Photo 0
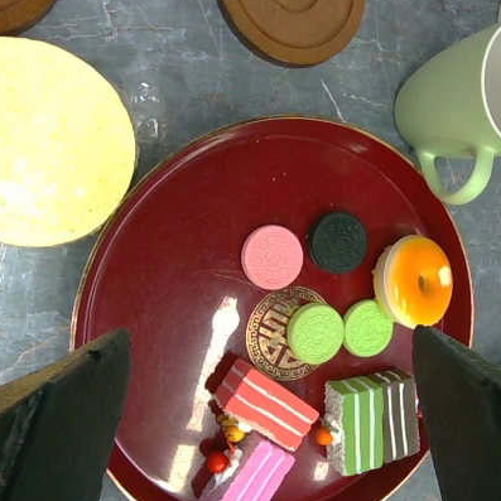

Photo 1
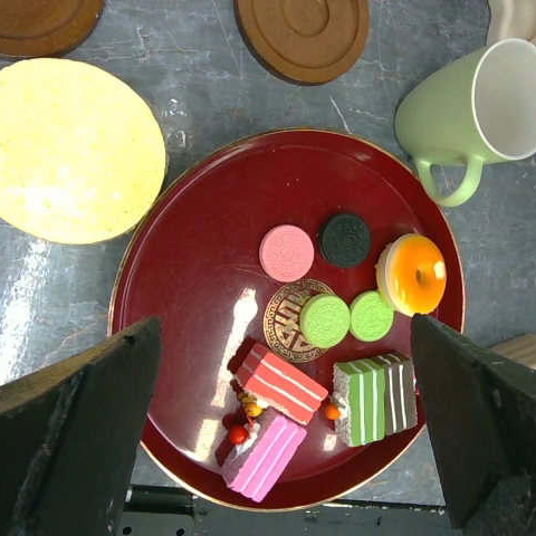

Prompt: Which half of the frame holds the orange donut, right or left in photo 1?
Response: right

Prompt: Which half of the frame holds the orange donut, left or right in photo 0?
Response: right

